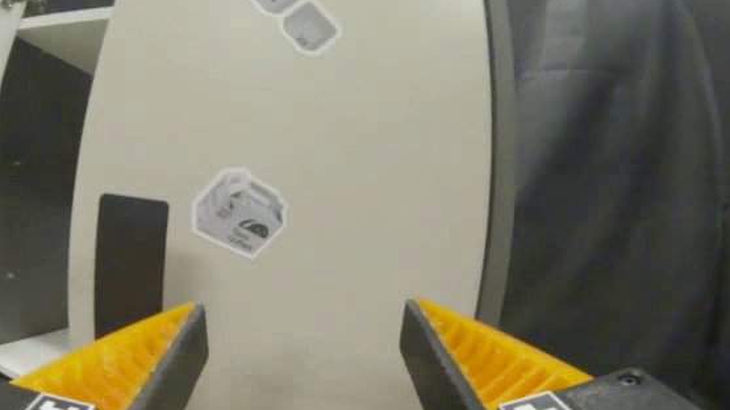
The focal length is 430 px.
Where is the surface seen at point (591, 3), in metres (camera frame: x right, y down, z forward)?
(0.579, -0.512, 0.802)

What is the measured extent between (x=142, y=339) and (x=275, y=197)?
5.71 inches

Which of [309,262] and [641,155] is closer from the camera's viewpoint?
[309,262]

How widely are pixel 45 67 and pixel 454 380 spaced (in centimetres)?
55.8

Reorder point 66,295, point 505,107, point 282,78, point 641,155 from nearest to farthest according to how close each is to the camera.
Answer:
point 282,78, point 505,107, point 66,295, point 641,155

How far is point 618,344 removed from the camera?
778 millimetres

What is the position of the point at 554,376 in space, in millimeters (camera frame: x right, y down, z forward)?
(53, 54, 97)

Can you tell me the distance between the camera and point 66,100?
0.44 meters

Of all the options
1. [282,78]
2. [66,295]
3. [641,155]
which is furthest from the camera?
[641,155]

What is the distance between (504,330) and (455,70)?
71.7 centimetres

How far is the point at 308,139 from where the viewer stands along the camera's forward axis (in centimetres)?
25.2

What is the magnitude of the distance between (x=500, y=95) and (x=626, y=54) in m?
0.78

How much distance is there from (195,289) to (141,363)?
142 mm

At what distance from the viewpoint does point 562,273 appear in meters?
0.81

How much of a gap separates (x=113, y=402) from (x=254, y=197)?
17.8 centimetres

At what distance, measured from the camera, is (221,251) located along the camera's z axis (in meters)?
0.24

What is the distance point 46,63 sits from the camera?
0.39 meters

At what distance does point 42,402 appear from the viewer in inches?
2.51

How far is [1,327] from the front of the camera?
13.70 inches

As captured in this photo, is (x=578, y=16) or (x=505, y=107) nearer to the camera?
(x=505, y=107)

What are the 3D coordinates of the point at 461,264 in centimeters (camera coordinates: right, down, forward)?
(6.5, 4.7, 27.6)

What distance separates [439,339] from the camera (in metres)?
0.13

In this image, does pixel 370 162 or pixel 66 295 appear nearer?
pixel 370 162
